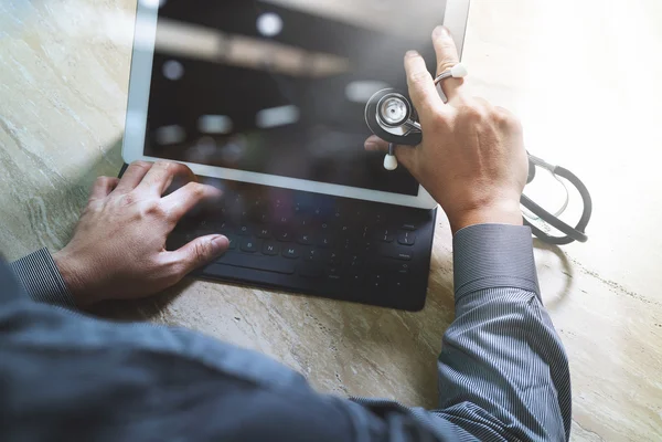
Input: what is distance of the shirt cuff at (493, 259) to the camera
Answer in a sentence.
Output: The distance between the lens and the shirt cuff at (493, 259) is 68.8 centimetres.
Input: Let me check the distance from the shirt cuff at (493, 259) to the stethoscope chest piece at (393, 118). Answer in a sentence.
Output: Measured in 3D, the distance from the shirt cuff at (493, 259) to the stethoscope chest piece at (393, 118) is 16.0 centimetres.
Input: What distance separates the black keyboard at (318, 244) from the camera? Answer in a sentence.
Output: The camera is separated from the black keyboard at (318, 244) by 75.0 centimetres.
Input: Need depth of the stethoscope at (409, 132) from the camera. Answer in a sentence.
Output: The camera sees the stethoscope at (409, 132) at a depth of 72.8 centimetres.
Input: Depth reading at the stethoscope chest piece at (393, 118)? Answer in a sentence.
Output: The camera is separated from the stethoscope chest piece at (393, 118) by 72.8 centimetres.
Input: Where along the depth axis is the keyboard key at (256, 263), counting from the camera? Answer in a sentence.
Output: From the lens, the keyboard key at (256, 263) is about 74.8 centimetres away.
Input: What distance separates the spot at pixel (118, 56) from the camera? Answer in a sentence.
Output: The spot at pixel (118, 56) is at a depth of 79.6 centimetres.
